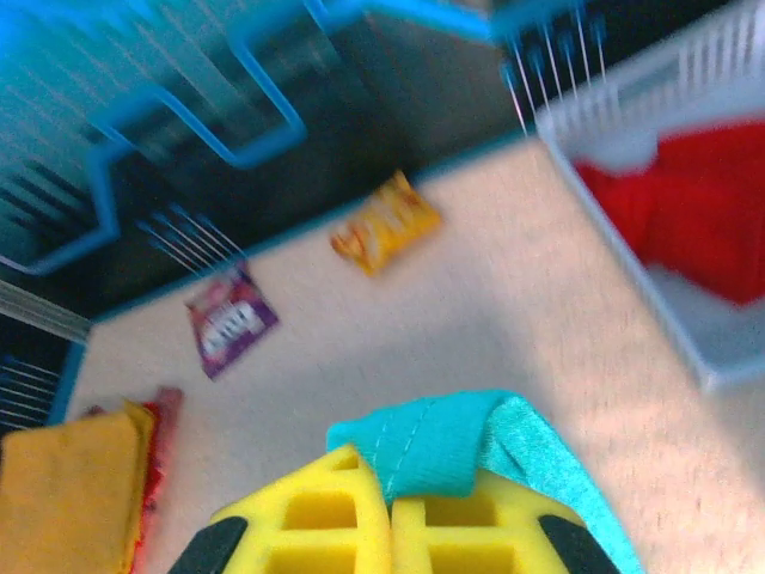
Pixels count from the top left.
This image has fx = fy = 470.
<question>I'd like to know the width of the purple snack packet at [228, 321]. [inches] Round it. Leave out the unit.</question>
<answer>5</answer>
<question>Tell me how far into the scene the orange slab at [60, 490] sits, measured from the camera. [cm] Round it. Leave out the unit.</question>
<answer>62</answer>
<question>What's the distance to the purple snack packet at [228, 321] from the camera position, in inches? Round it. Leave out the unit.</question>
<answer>28</answer>
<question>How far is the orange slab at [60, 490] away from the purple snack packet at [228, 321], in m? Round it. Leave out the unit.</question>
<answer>0.31</answer>
